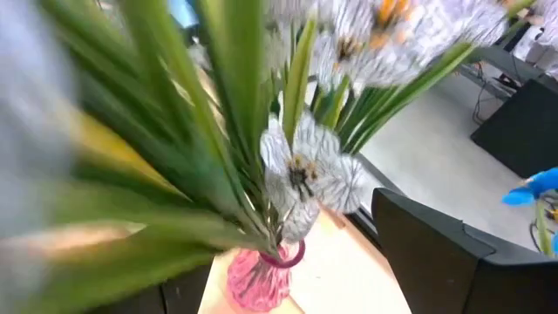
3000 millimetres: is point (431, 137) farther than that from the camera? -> No
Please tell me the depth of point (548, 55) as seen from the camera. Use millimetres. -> 2210 millimetres
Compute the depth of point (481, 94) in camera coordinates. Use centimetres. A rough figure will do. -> 272 centimetres
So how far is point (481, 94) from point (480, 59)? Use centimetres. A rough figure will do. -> 40 centimetres
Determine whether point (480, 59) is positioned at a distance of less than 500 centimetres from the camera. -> Yes
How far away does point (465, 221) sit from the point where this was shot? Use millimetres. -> 1665 millimetres
